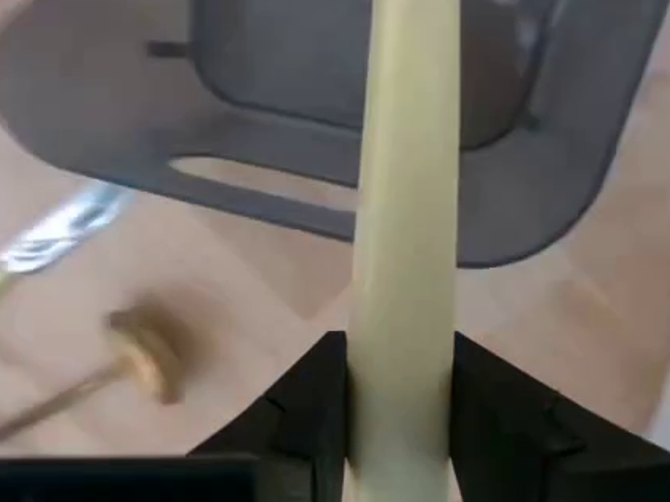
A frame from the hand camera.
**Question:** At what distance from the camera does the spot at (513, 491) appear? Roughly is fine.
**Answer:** Looks like 7 centimetres.

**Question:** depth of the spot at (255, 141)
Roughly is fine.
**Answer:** I'd estimate 20 centimetres.

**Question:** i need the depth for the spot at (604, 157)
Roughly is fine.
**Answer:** Roughly 17 centimetres.

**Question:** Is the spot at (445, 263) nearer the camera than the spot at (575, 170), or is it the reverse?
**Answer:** The spot at (445, 263) is closer.

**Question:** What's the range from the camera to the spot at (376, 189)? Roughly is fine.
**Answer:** Maybe 8 centimetres.

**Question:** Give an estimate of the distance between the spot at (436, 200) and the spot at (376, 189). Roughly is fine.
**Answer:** approx 1 centimetre

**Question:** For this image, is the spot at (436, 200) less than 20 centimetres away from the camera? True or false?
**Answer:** True.

